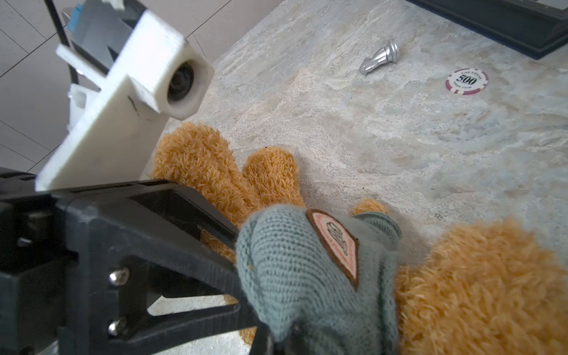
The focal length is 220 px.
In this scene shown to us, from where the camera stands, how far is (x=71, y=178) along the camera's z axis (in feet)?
0.302

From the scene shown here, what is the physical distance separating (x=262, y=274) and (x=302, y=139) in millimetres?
262

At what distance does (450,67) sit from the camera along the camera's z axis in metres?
0.314

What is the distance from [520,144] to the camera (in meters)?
0.238

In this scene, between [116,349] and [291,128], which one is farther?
[291,128]

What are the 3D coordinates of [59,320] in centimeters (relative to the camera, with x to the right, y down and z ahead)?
(-9.2, 5.5, 8.0)

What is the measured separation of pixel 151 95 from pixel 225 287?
0.273ft

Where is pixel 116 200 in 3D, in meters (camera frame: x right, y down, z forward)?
(-0.069, 0.009, 0.087)

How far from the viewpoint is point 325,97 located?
0.354m

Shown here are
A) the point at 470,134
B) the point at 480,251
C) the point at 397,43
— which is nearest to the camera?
the point at 480,251

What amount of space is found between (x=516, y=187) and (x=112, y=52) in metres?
0.318

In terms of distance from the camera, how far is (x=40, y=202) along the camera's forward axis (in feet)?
0.253

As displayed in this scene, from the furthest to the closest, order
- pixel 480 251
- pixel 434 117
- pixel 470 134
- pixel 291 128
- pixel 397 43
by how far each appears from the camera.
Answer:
pixel 397 43, pixel 291 128, pixel 434 117, pixel 470 134, pixel 480 251

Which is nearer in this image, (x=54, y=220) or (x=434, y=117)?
(x=54, y=220)

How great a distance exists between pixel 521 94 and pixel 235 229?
0.339 metres

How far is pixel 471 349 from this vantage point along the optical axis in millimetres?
74

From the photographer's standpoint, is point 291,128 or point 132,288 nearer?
point 132,288

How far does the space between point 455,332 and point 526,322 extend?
0.020 m

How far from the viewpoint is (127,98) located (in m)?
0.096

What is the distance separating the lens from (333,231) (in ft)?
0.336

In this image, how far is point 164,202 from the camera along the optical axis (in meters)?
0.122

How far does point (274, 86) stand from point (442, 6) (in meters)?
0.270

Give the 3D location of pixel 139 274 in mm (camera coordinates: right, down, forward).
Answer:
(-63, 40, 90)
